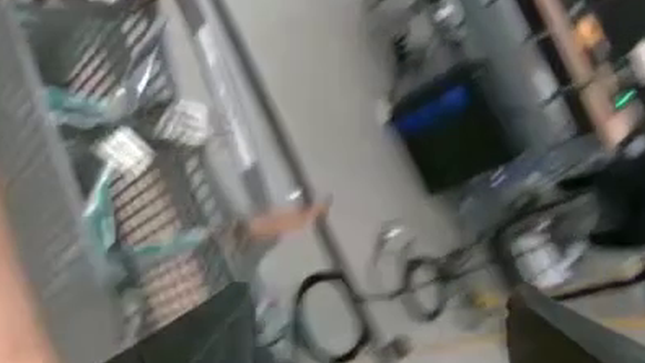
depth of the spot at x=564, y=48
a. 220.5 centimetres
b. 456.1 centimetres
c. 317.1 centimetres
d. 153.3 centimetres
a. 220.5 centimetres
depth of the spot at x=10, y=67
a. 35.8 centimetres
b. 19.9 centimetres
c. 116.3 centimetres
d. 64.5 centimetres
a. 35.8 centimetres
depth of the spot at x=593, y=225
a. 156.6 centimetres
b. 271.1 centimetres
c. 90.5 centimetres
b. 271.1 centimetres
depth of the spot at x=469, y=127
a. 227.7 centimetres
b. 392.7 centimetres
a. 227.7 centimetres
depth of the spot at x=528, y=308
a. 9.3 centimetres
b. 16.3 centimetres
a. 9.3 centimetres
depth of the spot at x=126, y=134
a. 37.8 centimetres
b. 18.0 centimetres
a. 37.8 centimetres
